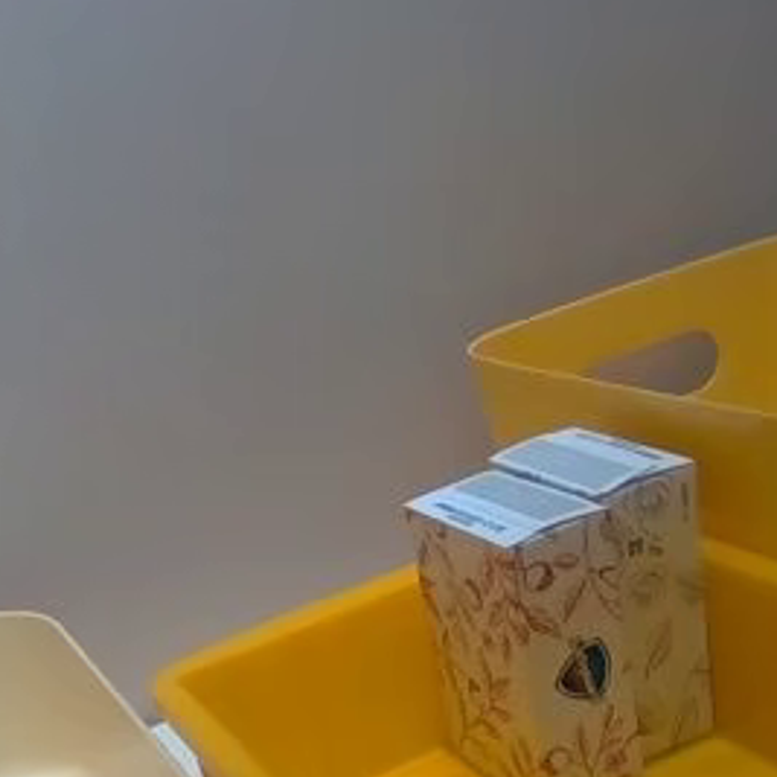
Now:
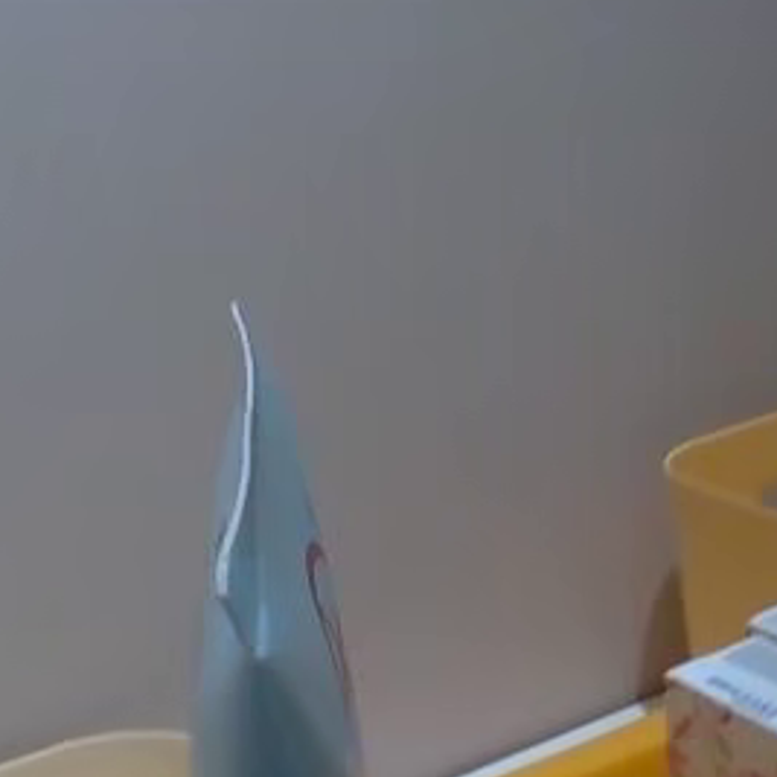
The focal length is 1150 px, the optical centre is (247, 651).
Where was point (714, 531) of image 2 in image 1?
[507, 401]
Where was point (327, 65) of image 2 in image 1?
[100, 7]
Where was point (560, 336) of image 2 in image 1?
[362, 239]
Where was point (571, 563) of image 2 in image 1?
[406, 452]
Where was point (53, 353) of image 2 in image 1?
out of view
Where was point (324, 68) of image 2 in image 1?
[98, 10]
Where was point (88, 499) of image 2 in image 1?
out of view
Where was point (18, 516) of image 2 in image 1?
out of view
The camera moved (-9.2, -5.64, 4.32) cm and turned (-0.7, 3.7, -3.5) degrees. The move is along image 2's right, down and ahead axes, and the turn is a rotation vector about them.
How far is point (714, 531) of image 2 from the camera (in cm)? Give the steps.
Match in image 1: (507, 401)
Lens distortion: small
Without the rotation = (507, 401) rotated by (0.7, -3.7, 3.5) degrees = (446, 403)
Shift in x = 446 - 714 = -268 px
Pixels from centre = 446 - 247 = 199 px
Depth = (focal length * move right - pixels from centre * move ahead) / shift = (1150 * (-9.2) - 199 * 4.32) / (-268) = (-10580 - 859.68) / (-268) = -11439.68 / (-268) = 42.7 cm
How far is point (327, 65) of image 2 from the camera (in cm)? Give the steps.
Match in image 1: (100, 7)
Lens distortion: small
Without the rotation = (100, 7) rotated by (0.7, -3.7, 3.5) degrees = (63, -28)
Shift in x = 63 - 327 = -264 px
Pixels from centre = 63 - 247 = -184 px
Depth = (focal length * move right - pixels from centre * move ahead) / shift = (1150 * (-9.2) - (-184) * 4.32) / (-264) = (-10580 - (-794.88)) / (-264) = -9785.12 / (-264) = 37.1 cm
